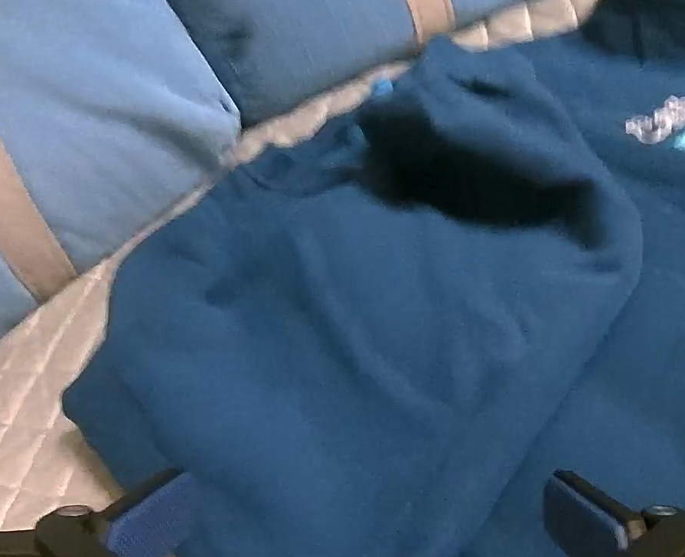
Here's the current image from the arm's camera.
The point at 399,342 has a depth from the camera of 0.212m.
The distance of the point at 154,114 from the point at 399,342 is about 0.290m.
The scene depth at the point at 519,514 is 0.145m.
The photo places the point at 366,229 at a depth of 0.275m.
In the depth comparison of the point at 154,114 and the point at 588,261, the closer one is the point at 588,261.
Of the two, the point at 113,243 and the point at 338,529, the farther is the point at 113,243.
